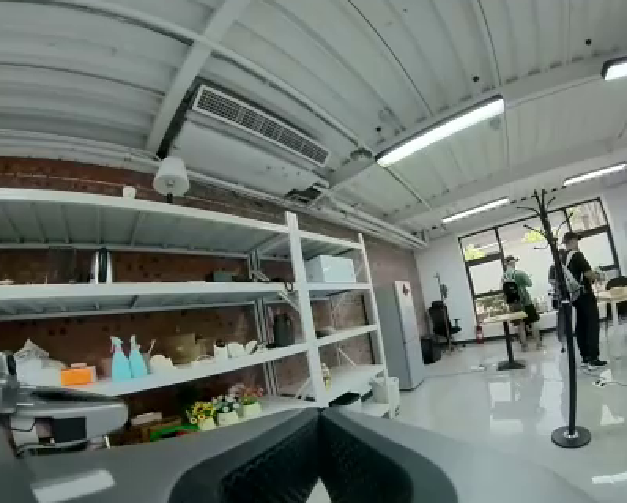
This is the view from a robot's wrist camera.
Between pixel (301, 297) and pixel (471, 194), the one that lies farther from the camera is pixel (471, 194).
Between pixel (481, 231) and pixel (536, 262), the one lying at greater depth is pixel (481, 231).
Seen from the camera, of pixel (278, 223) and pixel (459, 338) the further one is pixel (459, 338).
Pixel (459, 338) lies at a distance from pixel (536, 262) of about 2.26 metres.
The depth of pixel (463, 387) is 2.18 metres.
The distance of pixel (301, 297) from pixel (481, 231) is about 4.86 metres.
